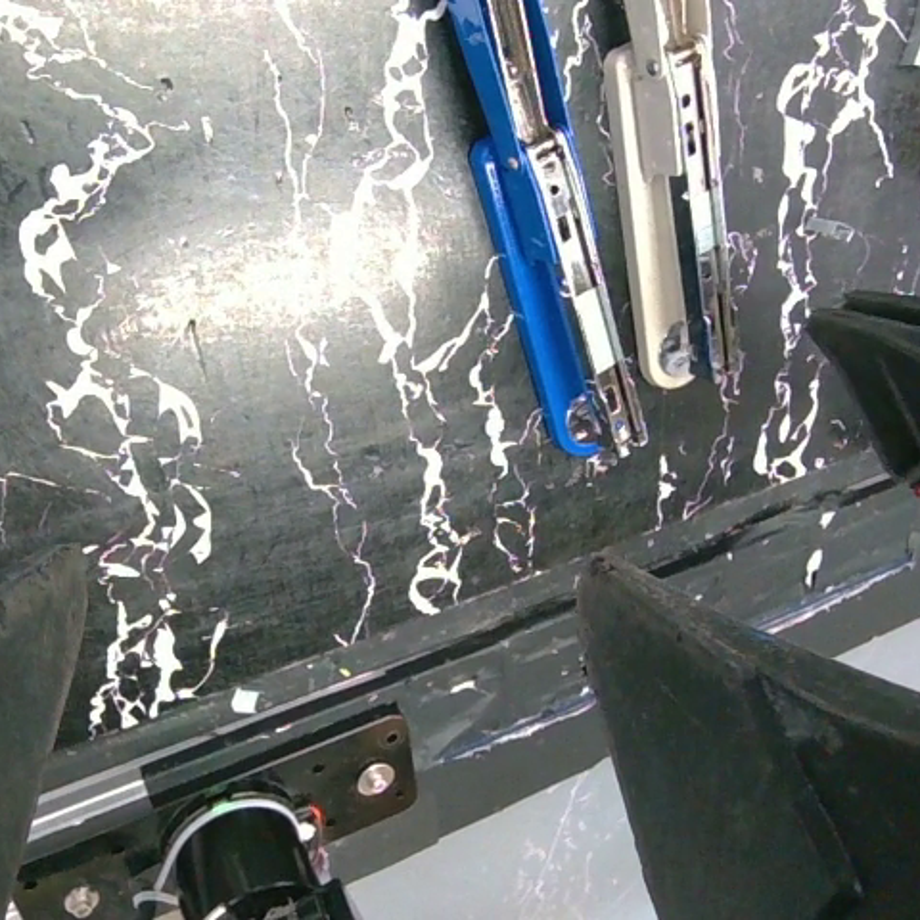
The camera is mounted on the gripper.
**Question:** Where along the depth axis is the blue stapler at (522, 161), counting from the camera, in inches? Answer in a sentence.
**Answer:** The blue stapler sits about 11.7 in away.

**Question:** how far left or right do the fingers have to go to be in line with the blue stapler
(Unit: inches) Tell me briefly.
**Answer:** Approximately 2.6 in right.

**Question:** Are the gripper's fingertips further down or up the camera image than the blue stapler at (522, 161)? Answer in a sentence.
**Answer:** In the camera image, the gripper's fingertips appear further down.

